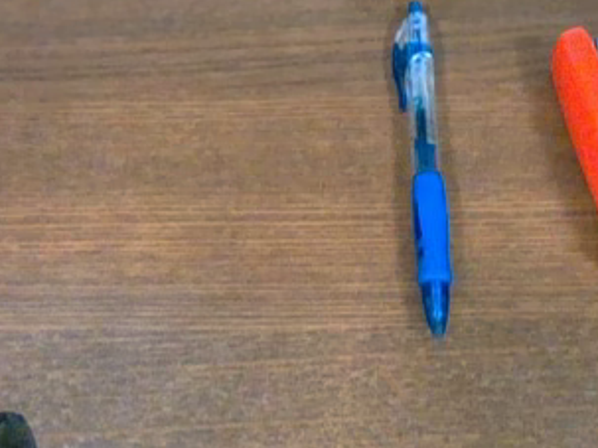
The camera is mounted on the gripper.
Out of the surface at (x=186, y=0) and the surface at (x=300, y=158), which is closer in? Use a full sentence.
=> The nearer to the camera, of the surface at (x=186, y=0) and the surface at (x=300, y=158), is the surface at (x=300, y=158).
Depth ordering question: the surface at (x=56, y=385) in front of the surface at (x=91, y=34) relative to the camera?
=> yes
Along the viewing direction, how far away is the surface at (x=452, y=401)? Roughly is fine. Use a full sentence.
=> From the lens, the surface at (x=452, y=401) is about 19 centimeters away.
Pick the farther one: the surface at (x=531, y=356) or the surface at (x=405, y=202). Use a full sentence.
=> Depth comparison of the surface at (x=531, y=356) and the surface at (x=405, y=202): the farther is the surface at (x=405, y=202).
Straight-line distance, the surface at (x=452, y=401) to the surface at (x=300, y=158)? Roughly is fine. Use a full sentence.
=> The direct distance between the surface at (x=452, y=401) and the surface at (x=300, y=158) works out to 10 centimeters.
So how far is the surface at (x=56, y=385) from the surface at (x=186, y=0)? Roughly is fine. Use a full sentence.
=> From the surface at (x=56, y=385) to the surface at (x=186, y=0) it is 17 centimeters.
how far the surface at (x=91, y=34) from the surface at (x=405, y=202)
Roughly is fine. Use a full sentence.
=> A string stretched from the surface at (x=91, y=34) to the surface at (x=405, y=202) would measure 15 centimeters.
